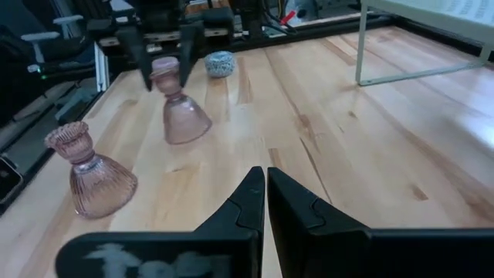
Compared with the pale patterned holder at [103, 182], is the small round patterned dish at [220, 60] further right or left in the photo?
right

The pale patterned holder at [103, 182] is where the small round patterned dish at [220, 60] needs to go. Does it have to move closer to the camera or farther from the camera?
closer

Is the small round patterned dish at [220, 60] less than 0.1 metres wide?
yes

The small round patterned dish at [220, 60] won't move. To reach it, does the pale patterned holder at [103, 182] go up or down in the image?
up

